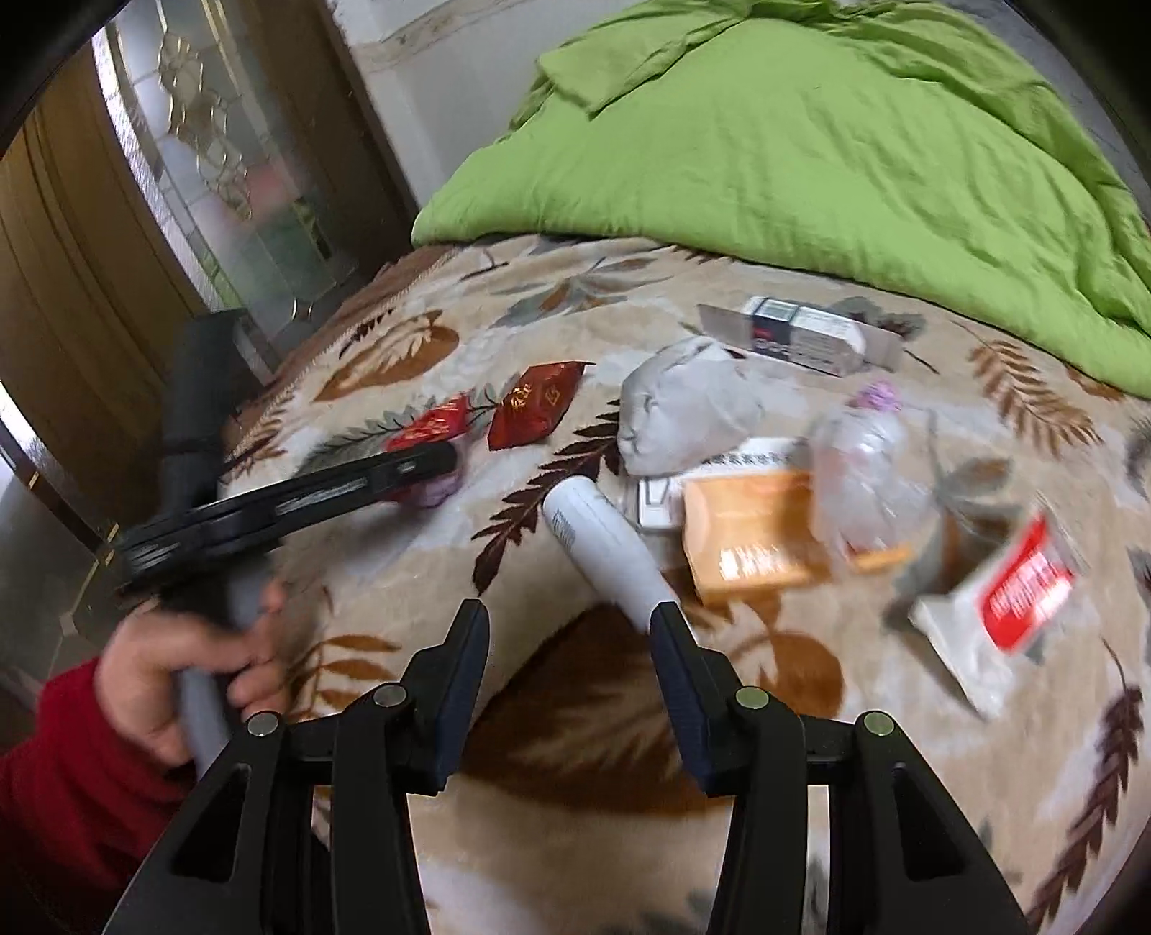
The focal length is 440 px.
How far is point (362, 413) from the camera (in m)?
0.349
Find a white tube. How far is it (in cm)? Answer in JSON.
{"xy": [589, 527], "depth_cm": 19.3}
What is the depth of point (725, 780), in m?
0.064
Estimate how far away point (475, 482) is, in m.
0.259
